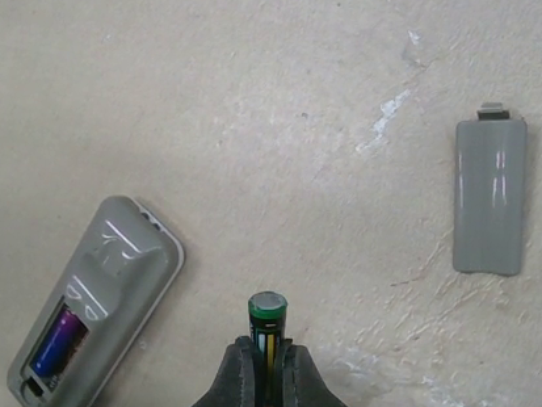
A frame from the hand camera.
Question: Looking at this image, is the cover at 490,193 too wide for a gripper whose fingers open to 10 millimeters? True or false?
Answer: True

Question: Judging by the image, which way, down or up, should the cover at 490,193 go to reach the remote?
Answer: Down

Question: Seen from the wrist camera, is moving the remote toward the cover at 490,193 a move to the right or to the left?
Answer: Right

